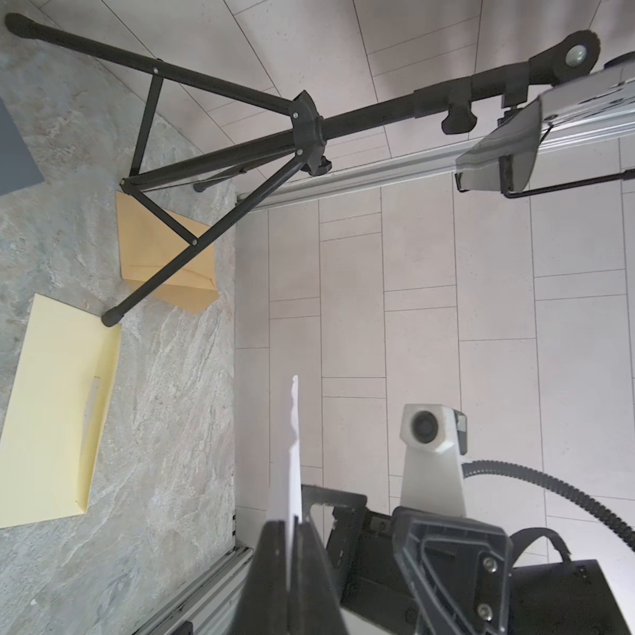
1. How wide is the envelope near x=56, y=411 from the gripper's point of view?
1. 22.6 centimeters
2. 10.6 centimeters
2
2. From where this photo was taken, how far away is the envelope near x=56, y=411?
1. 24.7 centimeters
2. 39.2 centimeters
2
